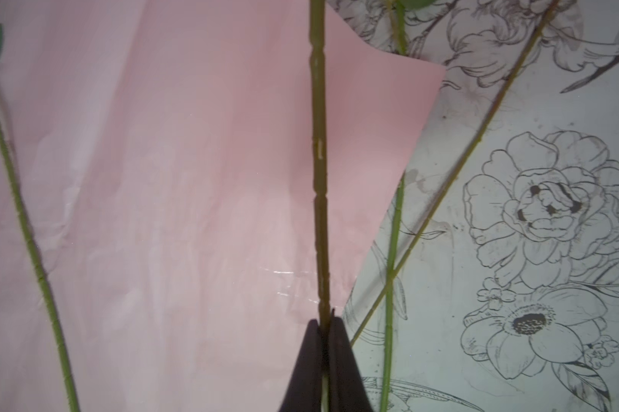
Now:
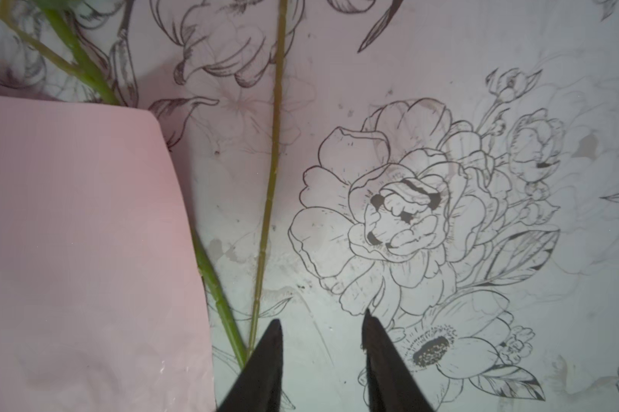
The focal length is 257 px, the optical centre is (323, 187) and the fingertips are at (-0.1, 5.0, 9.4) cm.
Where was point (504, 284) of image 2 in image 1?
[607, 295]
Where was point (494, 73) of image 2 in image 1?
out of view
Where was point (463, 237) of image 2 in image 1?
[588, 243]
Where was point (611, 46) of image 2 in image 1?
out of view
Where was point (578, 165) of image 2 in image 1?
out of view
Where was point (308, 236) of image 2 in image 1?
[476, 193]
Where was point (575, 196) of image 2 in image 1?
out of view
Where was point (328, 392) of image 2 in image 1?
[437, 318]
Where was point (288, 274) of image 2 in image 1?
[451, 214]
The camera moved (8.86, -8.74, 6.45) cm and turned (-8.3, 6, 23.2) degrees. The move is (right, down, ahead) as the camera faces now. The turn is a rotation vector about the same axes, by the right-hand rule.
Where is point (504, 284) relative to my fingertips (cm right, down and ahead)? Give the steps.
Same point in image 1: (607, 295)
Lens distortion: small
With the camera's turn undone = (607, 295) rotated by (8.3, -6, -23.2) degrees = (559, 146)
Shift in y = 146 - 284 = -138 px
Pixels from centre = 146 - 187 = -41 px
Depth = (focal length * move down - pixels from centre * move ahead) / shift = (257 * (-8.74) - (-41) * 6.45) / (-138) = (-2246.18 - (-264.45)) / (-138) = -1981.73 / (-138) = 14.4 cm
Right of the camera ≈ 10.2 cm
Down from the camera ≈ 5.1 cm
Offset = (right, down, depth) - fingertips = (10.2, 5.1, 14.4) - (-0.1, 5.0, 9.4) = (10.3, 0.1, 5.0) cm
Is that point where the fingertips would close? no
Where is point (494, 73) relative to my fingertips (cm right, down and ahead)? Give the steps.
Same point in image 1: out of view, so can't triangulate
Estimated depth ≈ 11.7 cm
Right of the camera ≈ 7.8 cm
Down from the camera ≈ -4.9 cm
Offset = (right, down, depth) - fingertips = (7.8, -4.9, 11.7) - (-0.1, 5.0, 9.4) = (7.9, -9.9, 2.3) cm
Is that point where the fingertips would close? no
